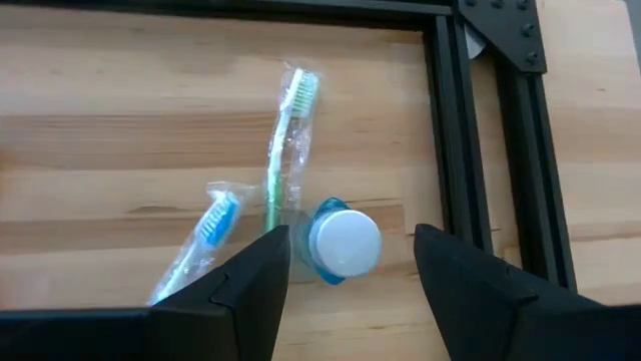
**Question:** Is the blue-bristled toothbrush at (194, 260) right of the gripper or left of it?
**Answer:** left

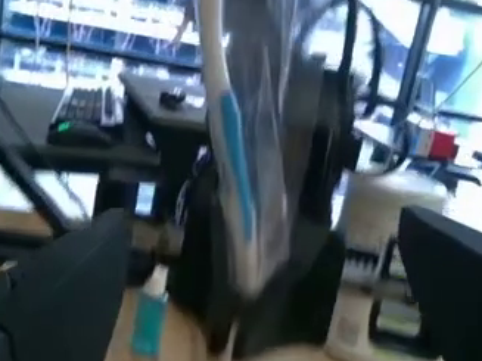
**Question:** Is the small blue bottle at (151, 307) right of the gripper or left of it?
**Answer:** left

